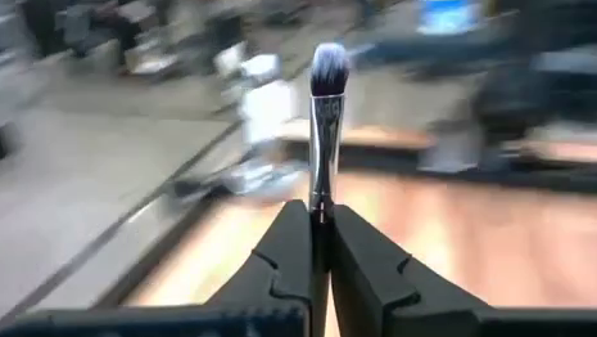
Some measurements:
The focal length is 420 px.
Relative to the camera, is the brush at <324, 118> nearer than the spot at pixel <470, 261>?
yep
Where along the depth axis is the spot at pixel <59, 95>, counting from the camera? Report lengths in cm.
388.1
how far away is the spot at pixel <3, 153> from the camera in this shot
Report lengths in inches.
106.5
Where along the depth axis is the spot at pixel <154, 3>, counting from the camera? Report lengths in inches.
157.4
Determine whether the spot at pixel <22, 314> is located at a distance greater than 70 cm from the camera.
yep
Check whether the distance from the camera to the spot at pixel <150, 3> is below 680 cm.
yep
